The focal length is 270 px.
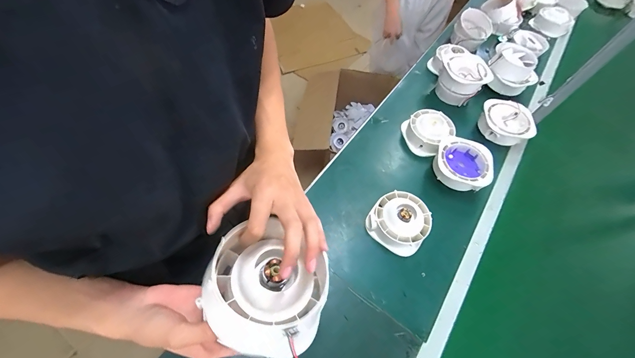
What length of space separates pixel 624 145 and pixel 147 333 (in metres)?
1.40

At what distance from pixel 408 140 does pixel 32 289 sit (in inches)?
31.66

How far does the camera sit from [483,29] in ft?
3.35

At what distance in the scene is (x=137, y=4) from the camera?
0.577 ft

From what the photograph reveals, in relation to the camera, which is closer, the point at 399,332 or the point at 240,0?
the point at 240,0

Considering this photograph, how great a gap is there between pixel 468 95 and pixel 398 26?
491mm

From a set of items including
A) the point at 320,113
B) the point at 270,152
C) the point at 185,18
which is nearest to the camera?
the point at 185,18

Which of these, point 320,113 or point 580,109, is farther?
point 320,113

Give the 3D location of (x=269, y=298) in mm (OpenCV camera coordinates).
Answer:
(-50, 124, 285)

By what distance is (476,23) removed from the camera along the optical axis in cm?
104.1

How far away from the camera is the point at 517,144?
788mm

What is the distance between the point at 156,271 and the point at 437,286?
0.55 metres

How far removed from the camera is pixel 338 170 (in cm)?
75.6

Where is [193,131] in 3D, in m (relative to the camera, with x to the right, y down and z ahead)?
(-0.115, -0.044, 0.253)

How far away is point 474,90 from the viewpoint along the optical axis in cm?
86.5

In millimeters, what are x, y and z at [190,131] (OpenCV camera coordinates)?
(-117, -44, 251)

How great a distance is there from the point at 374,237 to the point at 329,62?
208.2 centimetres

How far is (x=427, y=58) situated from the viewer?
1015 millimetres

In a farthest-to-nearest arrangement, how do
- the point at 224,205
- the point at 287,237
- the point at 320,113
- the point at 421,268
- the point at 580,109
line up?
the point at 320,113
the point at 580,109
the point at 421,268
the point at 224,205
the point at 287,237

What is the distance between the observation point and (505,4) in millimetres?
1070

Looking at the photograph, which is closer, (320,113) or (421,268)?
(421,268)

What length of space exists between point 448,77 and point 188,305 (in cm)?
91.6

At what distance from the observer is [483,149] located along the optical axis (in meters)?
0.74
